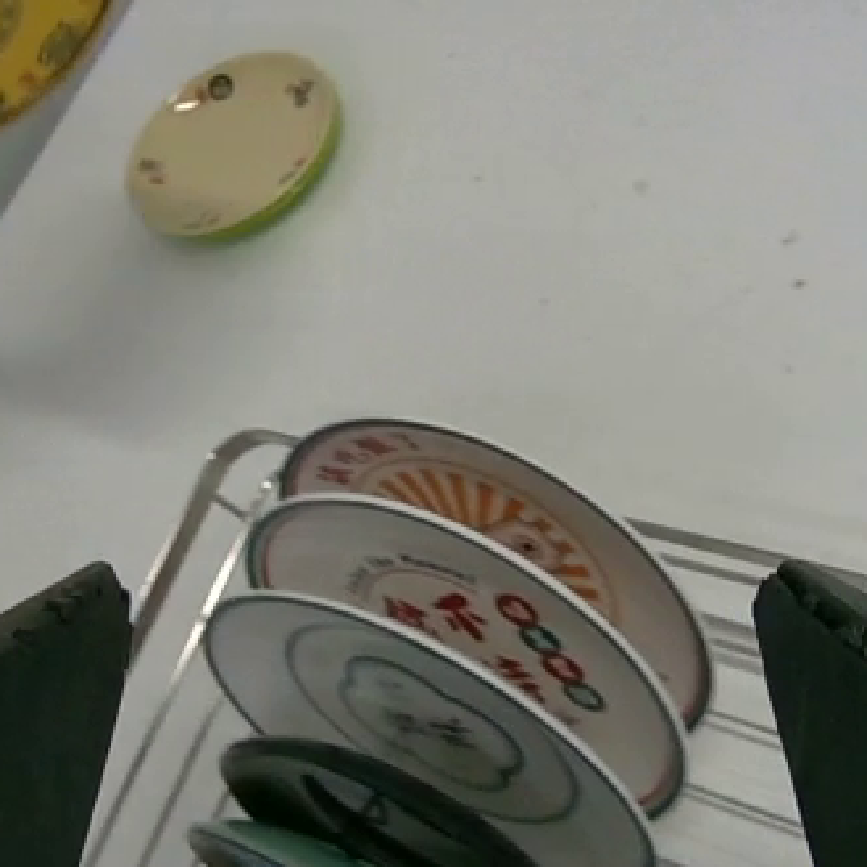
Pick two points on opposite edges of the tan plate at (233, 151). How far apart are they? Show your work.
Actual size: about 14.8 cm
Edge pixels: (147, 223), (321, 74)
Size in the image = sqrt((321 - 147)^2 + (223 - 74)^2) = 229 px
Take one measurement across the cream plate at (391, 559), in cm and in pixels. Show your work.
Actual size: about 15.8 cm
Edge pixels: (274, 506), (682, 742)
Size in the image = sqrt((682 - 274)^2 + (742 - 506)^2) = 471 px
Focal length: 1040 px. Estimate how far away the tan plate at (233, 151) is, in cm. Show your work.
Depth = focal length * actual size / size in the image = 1040 * 14.8 / 229 = 67.2 cm
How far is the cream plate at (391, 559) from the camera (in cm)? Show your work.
Depth = focal length * actual size / size in the image = 1040 * 15.8 / 471 = 34.9 cm
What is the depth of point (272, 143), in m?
0.669
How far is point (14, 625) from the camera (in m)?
0.117
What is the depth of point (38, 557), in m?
0.591
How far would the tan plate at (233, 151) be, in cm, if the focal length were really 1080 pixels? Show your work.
Depth = focal length * actual size / size in the image = 1080 * 14.8 / 229 = 69.8 cm
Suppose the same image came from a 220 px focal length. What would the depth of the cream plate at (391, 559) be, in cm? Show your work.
Depth = focal length * actual size / size in the image = 220 * 15.8 / 471 = 7.4 cm
